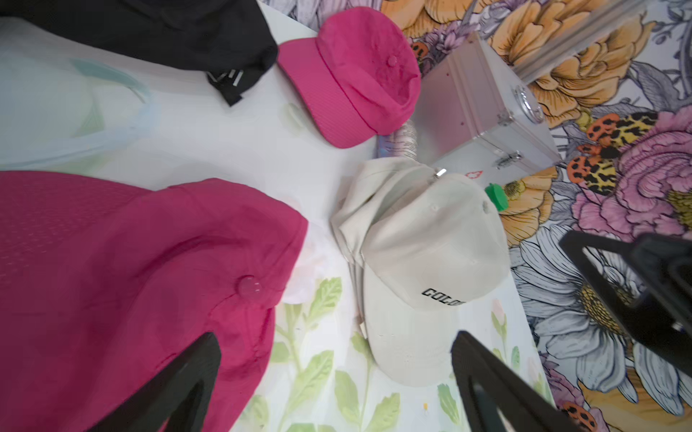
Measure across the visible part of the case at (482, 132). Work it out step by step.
Actual span ≈ 27.6 cm
Endpoints: (427, 74), (523, 176)
Span in the image = √((523 - 427)² + (176 - 74)²) = 140 px
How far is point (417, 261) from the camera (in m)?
0.251
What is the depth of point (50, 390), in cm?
12.4
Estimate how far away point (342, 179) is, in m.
0.338
